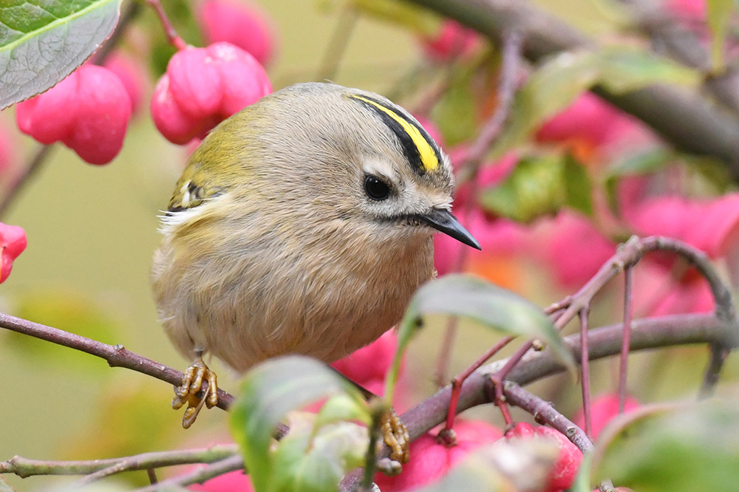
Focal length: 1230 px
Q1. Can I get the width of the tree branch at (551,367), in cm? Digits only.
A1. 0.4

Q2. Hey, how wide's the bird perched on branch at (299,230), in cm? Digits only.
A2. 4.7

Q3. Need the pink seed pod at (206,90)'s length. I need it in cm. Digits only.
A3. 1.6

